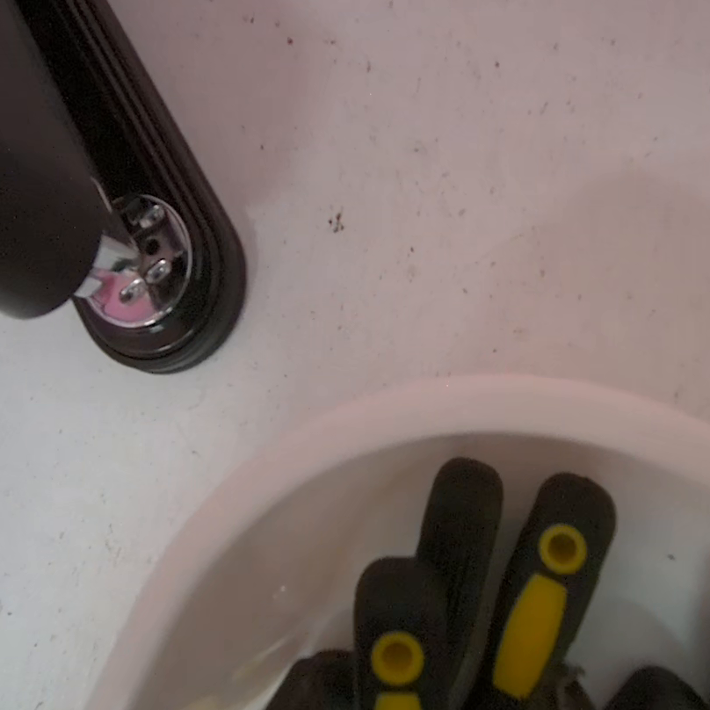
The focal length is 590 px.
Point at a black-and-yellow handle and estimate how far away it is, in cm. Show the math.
Position in the image: (564, 540)
Endpoints: (490, 628), (562, 655)
Apparent size = sqrt((562 - 490)^2 + (655 - 628)^2) = 77 px
Actual size: about 1.3 cm
Depth = focal length * actual size / apparent size = 590 * 1.3 / 77 = 10.0 cm
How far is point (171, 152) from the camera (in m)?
0.140
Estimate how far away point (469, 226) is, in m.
0.132
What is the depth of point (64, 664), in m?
0.147
